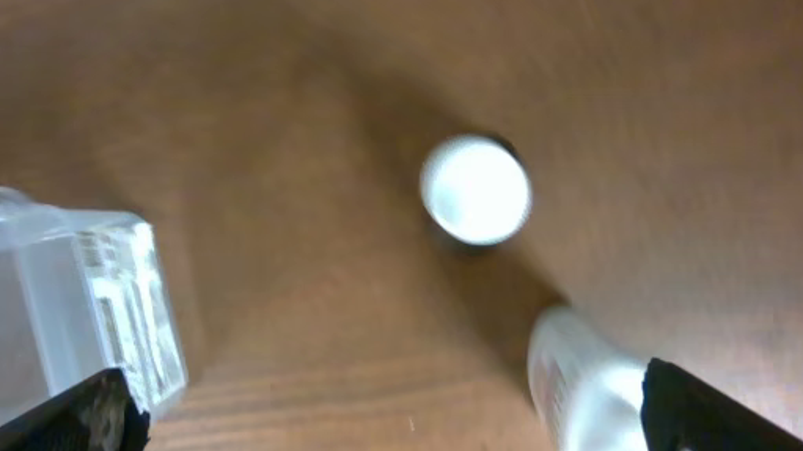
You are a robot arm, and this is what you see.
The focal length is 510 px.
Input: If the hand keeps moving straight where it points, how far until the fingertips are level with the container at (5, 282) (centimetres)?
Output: 19 cm
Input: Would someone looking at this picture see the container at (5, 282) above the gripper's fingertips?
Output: Yes
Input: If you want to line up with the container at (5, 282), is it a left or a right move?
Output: Left
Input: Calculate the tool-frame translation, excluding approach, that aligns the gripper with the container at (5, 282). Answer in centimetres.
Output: 22 cm left, 10 cm down
